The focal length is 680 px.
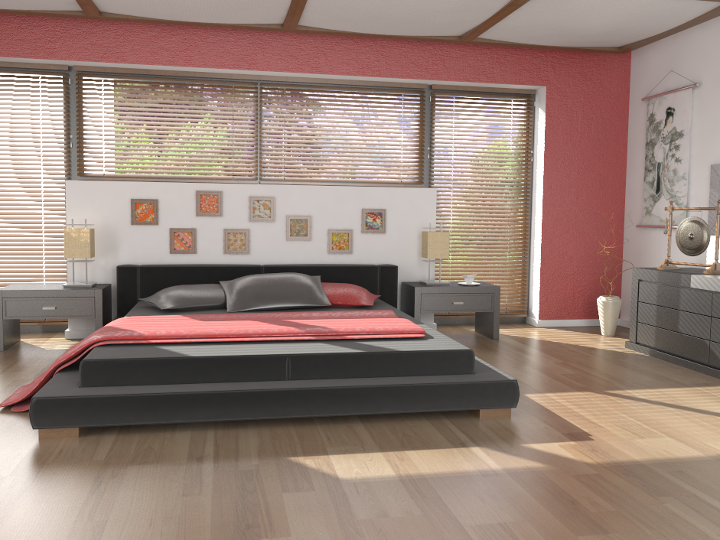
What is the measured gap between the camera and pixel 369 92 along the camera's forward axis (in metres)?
5.76

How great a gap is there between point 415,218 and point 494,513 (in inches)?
143

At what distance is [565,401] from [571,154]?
3027 millimetres

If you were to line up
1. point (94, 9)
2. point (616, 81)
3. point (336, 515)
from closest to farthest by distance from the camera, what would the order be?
point (336, 515) < point (94, 9) < point (616, 81)

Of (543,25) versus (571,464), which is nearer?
(571,464)

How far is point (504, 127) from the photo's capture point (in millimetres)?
6025

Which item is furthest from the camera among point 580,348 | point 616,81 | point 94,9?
point 616,81

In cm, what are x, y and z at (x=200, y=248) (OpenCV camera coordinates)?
(-125, -17, 530)

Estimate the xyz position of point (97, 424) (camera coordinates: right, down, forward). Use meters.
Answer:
(-1.12, 0.66, 2.89)

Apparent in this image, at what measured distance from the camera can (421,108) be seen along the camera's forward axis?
19.2 ft

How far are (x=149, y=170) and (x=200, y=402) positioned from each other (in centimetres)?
301

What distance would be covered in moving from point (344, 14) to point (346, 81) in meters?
1.04

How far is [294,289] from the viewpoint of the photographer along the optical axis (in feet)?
15.4

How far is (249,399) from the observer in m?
3.01

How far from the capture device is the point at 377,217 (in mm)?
5560

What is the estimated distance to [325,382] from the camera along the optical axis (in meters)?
3.16

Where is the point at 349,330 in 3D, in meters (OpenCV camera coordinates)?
(-0.06, 0.32, 3.62)

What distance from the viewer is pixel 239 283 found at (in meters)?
4.69

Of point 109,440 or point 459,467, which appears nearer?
point 459,467

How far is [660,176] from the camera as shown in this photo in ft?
18.3

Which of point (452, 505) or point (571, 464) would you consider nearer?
point (452, 505)

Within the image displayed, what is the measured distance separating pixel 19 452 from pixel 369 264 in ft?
10.8

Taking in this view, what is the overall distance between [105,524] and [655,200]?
5.00 metres
